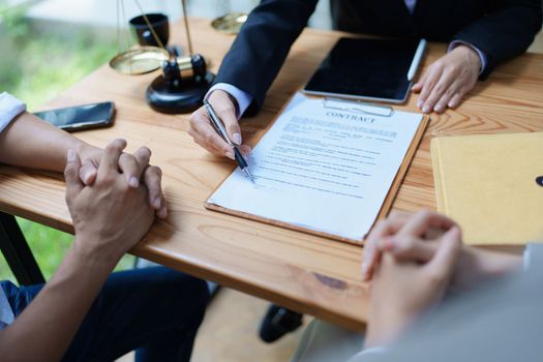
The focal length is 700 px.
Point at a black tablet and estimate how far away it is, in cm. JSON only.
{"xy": [367, 69], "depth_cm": 118.4}
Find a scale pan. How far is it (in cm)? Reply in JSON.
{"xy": [139, 60], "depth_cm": 122.5}
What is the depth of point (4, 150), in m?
1.024
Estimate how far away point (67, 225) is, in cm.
93.4
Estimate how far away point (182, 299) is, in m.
1.162
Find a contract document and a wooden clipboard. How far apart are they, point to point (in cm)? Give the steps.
Contract document: at (323, 168), depth ~ 97.0 cm
Wooden clipboard: at (328, 235), depth ~ 87.3 cm
Difference across the image ~ 8.6 cm
Depth difference = 97.0 - 87.3 = 9.7 cm
Total distance = sqrt(difference across the image**2 + depth difference**2) = sqrt(8.6**2 + 9.7**2) = 13.0 cm
